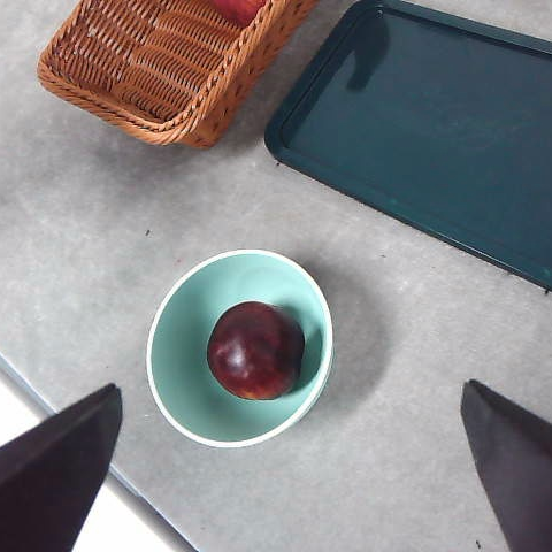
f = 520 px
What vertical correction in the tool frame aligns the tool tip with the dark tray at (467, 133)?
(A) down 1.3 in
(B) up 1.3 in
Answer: (B) up 1.3 in
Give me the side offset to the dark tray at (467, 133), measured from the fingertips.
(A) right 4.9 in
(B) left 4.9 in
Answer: (A) right 4.9 in
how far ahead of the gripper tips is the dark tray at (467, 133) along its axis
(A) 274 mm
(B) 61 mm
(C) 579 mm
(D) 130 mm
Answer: (A) 274 mm
